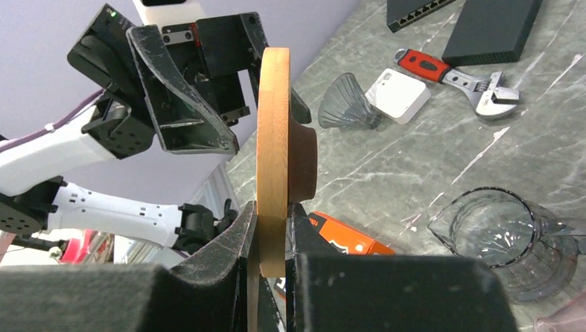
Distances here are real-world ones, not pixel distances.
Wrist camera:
1. So how far is the point at <56, 141> from the point at <447, 279>? Roughly is fine.
roughly 46 cm
2. What distance separates the point at <187, 120> from the camera? Roughly is fine.
roughly 26 cm
3. Is distance camera to the point at <377, 170> smaller than 22 cm?
no
4. What's the distance from my viewpoint to the point at <521, 76>? Roughly is fine.
roughly 43 cm
5. Taking depth into account, what's the distance between the point at <283, 6> and the point at <521, 76>? Roughly is fine.
roughly 51 cm
6. need distance the point at <321, 20> to the point at <377, 170>
Roughly is fine.
roughly 45 cm
7. Of the point at <56, 141> and the point at <321, 20>, which is a longer way from the camera?
the point at <321, 20>
